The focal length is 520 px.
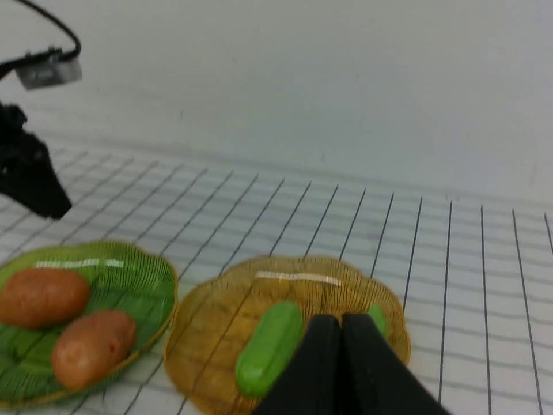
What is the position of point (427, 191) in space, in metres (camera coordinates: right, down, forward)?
(0.253, -0.027, 0.857)

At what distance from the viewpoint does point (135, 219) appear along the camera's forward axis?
810 mm

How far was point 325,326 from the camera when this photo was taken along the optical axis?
0.105 m

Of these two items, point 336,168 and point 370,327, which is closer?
point 370,327

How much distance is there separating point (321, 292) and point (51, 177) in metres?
0.312

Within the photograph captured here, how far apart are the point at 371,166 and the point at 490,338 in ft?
1.256

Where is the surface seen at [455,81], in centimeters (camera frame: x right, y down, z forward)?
(26.3, -18.5, 75.3)

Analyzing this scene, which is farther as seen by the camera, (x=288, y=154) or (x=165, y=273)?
(x=288, y=154)

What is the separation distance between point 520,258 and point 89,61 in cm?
77.3

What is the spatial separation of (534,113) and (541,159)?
77 millimetres

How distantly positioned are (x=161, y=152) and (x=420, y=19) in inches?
20.51

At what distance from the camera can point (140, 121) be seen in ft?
3.203

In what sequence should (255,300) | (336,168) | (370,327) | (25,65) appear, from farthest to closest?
(336,168), (255,300), (25,65), (370,327)

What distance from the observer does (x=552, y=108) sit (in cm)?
72.6

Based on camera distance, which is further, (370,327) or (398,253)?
(398,253)

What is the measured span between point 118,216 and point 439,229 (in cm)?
48.4

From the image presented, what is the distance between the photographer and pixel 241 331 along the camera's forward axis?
1.946 feet

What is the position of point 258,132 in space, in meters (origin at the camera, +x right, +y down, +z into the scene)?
(-0.031, -0.129, 0.911)

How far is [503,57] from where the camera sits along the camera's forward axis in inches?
28.08

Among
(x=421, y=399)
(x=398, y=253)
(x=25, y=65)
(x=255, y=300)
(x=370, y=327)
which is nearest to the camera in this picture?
(x=421, y=399)

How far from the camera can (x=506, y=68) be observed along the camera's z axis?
71.9 cm

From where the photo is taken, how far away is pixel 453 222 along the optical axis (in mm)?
774

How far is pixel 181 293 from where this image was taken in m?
0.657
